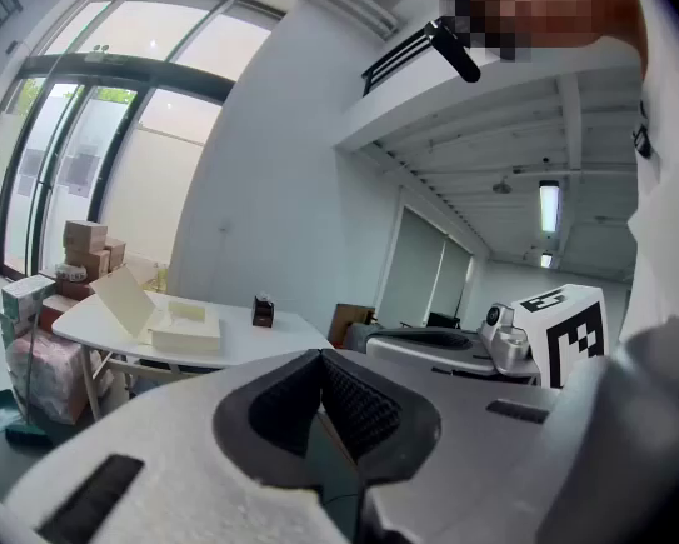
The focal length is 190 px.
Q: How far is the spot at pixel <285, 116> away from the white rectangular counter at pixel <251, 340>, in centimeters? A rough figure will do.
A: 190 cm
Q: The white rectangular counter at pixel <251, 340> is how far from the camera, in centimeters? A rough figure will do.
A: 74 cm
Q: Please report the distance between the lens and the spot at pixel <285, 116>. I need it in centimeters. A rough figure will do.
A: 141 cm
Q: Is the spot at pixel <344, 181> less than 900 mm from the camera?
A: no
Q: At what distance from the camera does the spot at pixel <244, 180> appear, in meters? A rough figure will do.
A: 1.36 m
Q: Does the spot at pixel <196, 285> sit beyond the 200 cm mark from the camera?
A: no
